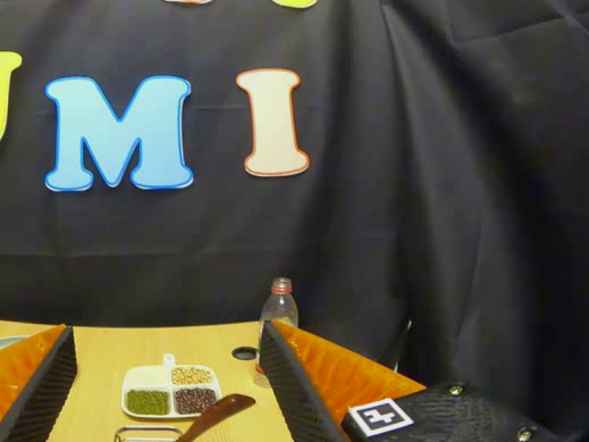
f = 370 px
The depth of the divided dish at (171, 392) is 0.497 meters.
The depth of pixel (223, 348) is 0.681 meters.
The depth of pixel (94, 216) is 0.742 meters.
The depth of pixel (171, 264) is 0.818 meters.
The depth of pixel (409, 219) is 0.856 meters.
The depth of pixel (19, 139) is 0.651 meters.
